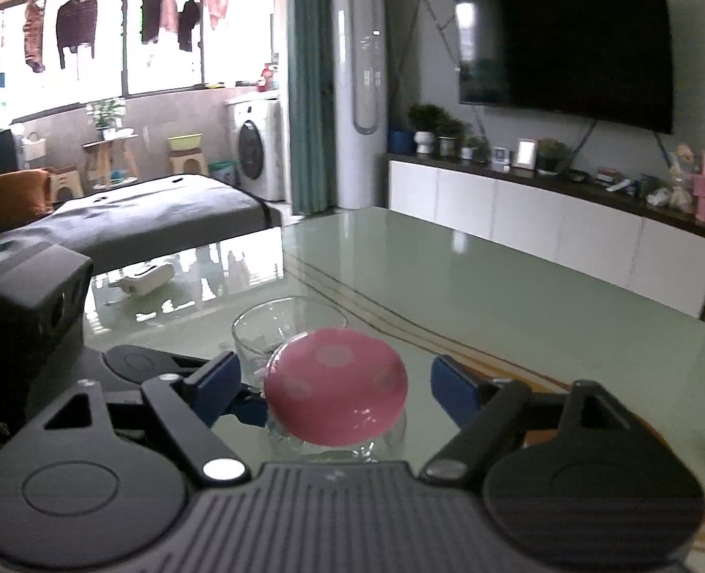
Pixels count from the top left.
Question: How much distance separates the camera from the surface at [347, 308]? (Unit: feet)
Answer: 1.5 feet.

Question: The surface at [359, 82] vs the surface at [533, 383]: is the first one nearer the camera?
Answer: No.

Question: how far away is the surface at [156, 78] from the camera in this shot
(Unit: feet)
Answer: 8.5 feet.

